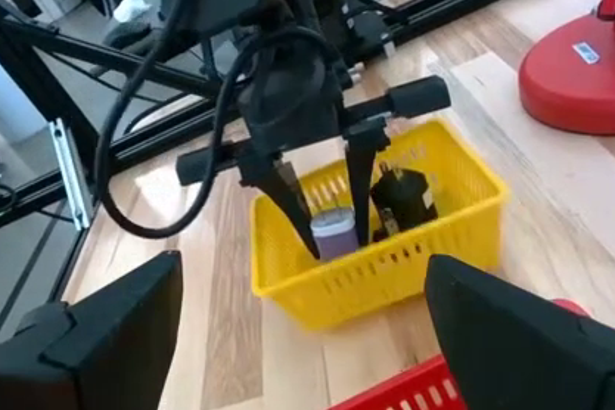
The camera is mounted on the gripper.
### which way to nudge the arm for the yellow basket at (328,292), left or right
right

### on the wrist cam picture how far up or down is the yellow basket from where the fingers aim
down 10.3 cm

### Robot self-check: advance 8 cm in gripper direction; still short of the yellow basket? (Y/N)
Y

